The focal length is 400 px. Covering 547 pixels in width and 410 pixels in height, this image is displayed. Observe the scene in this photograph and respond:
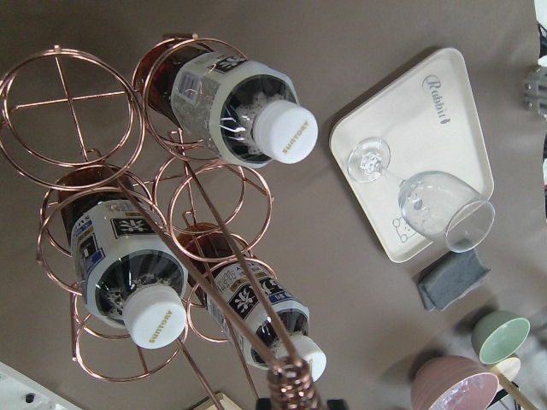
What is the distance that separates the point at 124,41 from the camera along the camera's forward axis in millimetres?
408

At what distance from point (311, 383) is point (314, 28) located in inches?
16.29

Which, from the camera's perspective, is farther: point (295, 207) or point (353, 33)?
point (295, 207)

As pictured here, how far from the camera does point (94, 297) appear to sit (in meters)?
0.249

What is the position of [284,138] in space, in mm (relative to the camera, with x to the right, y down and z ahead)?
(6, -41, 238)

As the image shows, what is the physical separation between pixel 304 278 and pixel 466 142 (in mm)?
337

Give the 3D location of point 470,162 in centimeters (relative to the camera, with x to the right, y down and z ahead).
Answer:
(32.4, -7.4, 65.6)

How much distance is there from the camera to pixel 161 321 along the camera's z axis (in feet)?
0.775

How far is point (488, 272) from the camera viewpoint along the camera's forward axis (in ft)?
2.606

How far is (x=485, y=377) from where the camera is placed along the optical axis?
79.5 cm

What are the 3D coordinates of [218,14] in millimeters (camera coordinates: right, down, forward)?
(-60, -208, 426)

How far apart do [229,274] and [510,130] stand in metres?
0.559

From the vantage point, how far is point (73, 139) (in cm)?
42.3

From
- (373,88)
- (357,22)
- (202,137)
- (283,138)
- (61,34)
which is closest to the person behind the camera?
(283,138)

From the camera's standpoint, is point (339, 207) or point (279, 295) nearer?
point (279, 295)

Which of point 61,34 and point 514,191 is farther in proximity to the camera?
point 514,191

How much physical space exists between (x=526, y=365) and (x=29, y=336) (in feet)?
3.621

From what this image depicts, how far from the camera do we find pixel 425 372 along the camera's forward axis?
0.805 m

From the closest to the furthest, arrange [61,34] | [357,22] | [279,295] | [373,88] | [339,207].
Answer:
[279,295] < [61,34] < [357,22] < [373,88] < [339,207]

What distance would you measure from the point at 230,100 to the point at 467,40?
46.3 cm

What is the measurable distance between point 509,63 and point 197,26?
474mm

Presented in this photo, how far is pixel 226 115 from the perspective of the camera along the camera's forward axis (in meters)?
0.252

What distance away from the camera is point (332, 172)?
56.6 centimetres
